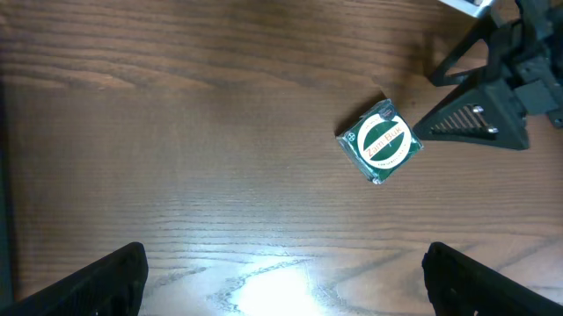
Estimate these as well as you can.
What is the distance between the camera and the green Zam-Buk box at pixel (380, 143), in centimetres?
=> Estimated at 28.4 centimetres.
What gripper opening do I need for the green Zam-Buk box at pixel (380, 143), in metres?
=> roughly 0.064 metres
